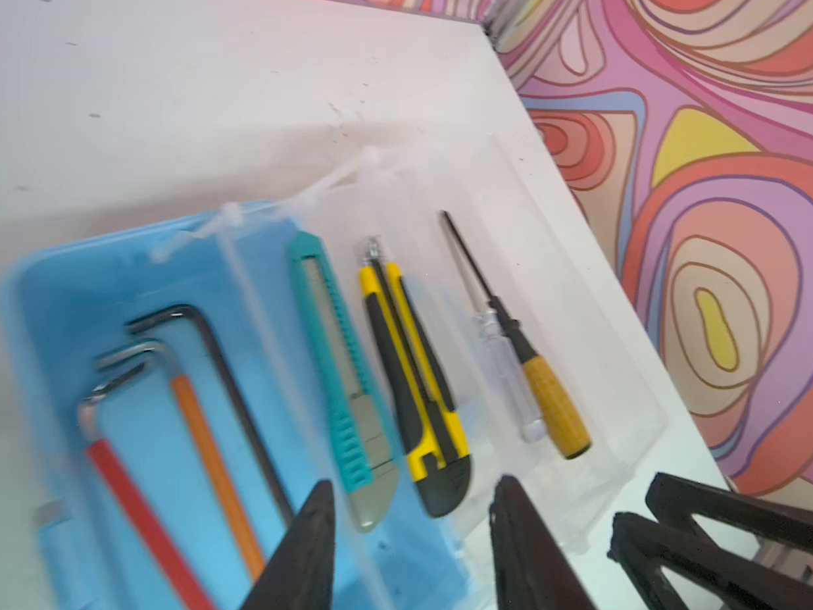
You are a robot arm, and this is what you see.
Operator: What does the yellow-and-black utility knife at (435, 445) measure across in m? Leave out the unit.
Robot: 0.034
